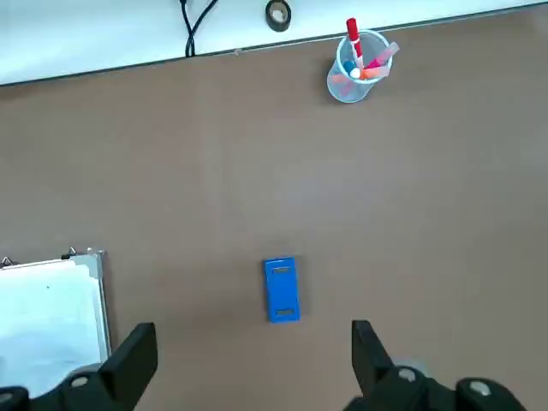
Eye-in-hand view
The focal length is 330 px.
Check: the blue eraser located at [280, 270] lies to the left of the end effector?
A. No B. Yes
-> A.
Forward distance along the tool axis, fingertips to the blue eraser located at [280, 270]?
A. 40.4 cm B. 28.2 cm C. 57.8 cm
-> A.
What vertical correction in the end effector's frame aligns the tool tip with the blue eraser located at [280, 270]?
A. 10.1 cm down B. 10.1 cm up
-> A.
